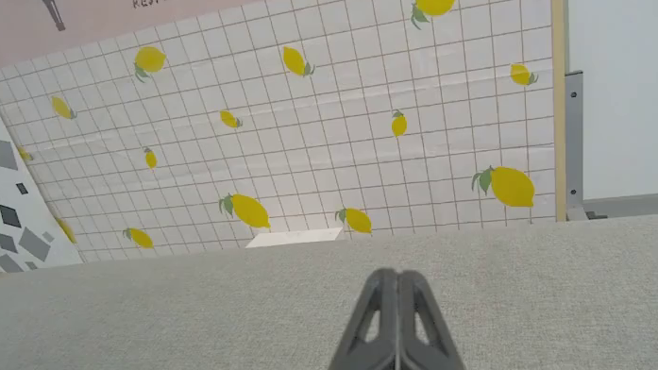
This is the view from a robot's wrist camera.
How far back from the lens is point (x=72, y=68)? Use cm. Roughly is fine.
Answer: 111 cm
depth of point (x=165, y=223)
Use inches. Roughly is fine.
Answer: 48 in
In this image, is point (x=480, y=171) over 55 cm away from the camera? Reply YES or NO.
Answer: YES
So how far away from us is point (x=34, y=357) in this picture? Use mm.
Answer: 395 mm
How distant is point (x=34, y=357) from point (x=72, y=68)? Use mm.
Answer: 871 mm
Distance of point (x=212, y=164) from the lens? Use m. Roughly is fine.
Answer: 1.10 m
